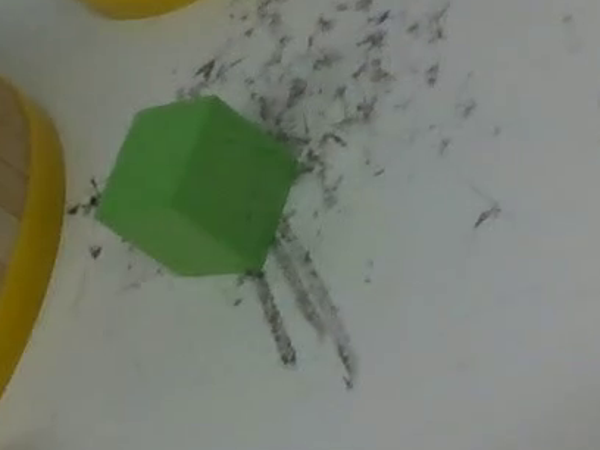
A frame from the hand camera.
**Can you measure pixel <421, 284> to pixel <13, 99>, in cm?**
20.9

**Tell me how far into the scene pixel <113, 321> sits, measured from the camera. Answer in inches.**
15.3

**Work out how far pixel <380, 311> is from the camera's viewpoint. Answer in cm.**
31.7

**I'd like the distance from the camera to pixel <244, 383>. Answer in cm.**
33.6

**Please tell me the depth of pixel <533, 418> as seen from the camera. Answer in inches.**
10.8

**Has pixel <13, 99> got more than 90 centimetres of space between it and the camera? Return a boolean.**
False

